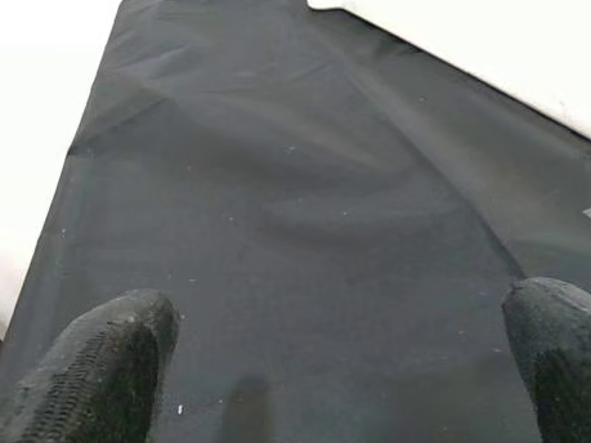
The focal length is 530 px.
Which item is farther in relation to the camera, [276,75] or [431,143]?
[276,75]

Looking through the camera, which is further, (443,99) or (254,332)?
(443,99)

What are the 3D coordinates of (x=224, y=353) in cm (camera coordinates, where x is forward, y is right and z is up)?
(17.9, -2.4, -4.6)

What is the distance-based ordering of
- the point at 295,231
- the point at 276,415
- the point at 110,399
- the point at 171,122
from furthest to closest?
the point at 171,122, the point at 295,231, the point at 276,415, the point at 110,399

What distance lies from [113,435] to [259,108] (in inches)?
9.90

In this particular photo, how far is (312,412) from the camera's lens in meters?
0.154

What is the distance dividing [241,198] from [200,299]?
57 mm

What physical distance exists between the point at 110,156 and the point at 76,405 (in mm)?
259

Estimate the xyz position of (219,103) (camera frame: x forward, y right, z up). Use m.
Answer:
(0.323, -0.046, 0.071)

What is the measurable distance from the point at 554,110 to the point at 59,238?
23.7cm

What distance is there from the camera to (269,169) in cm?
25.3

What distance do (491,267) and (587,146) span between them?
8.5 centimetres

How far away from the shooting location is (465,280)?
17.4 cm

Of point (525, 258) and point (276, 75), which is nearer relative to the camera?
point (525, 258)

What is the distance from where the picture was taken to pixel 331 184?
0.762ft

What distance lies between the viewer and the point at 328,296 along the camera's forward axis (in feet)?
0.605

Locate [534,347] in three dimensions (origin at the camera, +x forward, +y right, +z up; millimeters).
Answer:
(87, 41, -21)

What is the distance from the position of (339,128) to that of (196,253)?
10.0 centimetres

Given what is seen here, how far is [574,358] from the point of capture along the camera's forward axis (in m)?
0.075

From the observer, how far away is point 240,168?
261 mm

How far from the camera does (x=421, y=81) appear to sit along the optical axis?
0.967 feet

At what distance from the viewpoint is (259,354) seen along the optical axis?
0.175 metres

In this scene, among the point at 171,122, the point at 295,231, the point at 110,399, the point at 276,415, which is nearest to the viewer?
the point at 110,399
